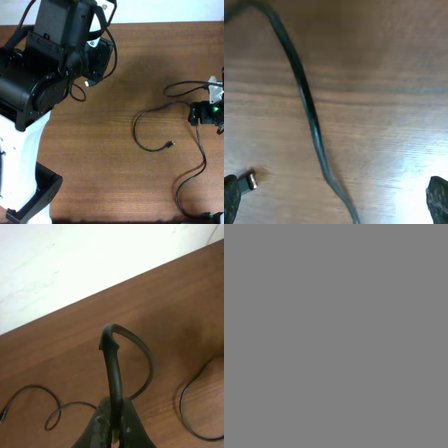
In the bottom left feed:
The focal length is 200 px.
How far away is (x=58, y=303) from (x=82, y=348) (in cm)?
16.8

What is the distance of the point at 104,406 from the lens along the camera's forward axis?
81mm

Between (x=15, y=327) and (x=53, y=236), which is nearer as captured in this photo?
(x=53, y=236)

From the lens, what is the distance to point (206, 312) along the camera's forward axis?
0.586 meters

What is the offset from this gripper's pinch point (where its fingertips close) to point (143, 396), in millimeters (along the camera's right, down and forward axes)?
(79, 122, 426)

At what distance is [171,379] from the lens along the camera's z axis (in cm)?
52.5

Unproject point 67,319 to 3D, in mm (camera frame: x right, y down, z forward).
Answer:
(-141, -53, 654)

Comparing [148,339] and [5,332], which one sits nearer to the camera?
[148,339]

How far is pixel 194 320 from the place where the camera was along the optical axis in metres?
0.581

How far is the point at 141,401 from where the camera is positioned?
0.516m

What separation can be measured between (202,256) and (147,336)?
1.142 ft

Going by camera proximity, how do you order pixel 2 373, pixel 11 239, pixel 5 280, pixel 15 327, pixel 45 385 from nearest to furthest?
pixel 11 239 < pixel 5 280 < pixel 45 385 < pixel 2 373 < pixel 15 327

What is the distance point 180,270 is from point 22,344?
565mm

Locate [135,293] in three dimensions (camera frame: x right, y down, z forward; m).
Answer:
(0.078, -0.138, 0.652)

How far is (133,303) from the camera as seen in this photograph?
0.638 meters

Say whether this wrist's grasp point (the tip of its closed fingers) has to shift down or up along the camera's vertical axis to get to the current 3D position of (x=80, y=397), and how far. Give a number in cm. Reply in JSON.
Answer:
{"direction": "down", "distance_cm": 13.3}

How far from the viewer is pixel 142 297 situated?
641mm

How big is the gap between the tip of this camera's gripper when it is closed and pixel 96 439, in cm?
3.7

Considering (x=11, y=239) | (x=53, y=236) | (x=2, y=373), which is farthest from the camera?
(x=2, y=373)

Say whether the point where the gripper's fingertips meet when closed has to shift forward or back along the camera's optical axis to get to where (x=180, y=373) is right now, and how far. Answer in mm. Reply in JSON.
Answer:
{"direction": "forward", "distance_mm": 432}

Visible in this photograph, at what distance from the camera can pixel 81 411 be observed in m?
0.532

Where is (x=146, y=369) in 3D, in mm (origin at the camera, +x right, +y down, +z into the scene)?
(93, 91, 548)

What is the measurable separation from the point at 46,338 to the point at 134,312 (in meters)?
0.285

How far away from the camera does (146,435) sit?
0.061 metres

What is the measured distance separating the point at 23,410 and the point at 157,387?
14.45 inches

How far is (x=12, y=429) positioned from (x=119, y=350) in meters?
0.354
